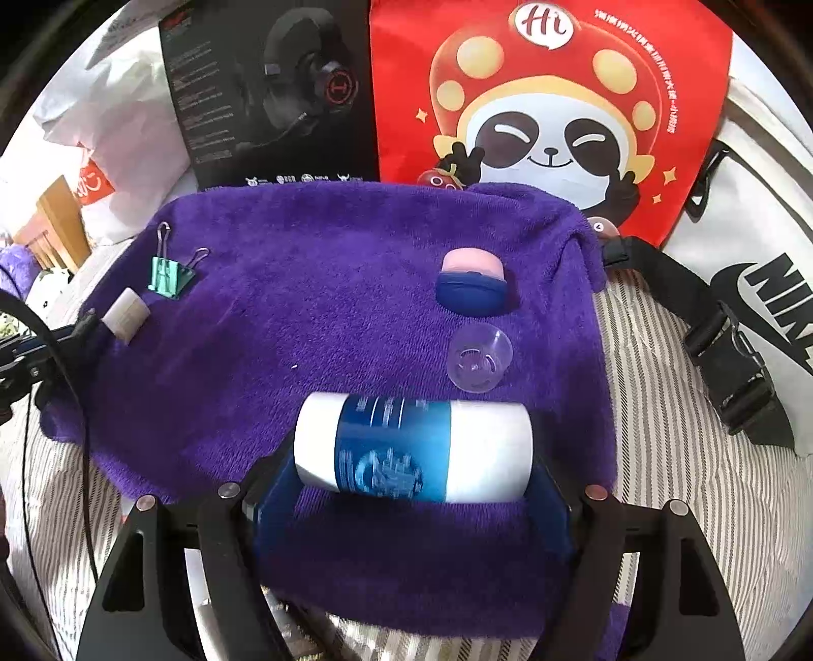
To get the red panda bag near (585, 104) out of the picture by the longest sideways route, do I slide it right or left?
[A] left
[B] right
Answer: [A] left
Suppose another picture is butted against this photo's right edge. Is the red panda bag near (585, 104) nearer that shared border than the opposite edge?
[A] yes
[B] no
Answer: [A] yes
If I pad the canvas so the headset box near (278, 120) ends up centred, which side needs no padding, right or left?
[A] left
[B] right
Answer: [B] right
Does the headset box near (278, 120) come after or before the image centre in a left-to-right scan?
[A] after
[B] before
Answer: [B] before
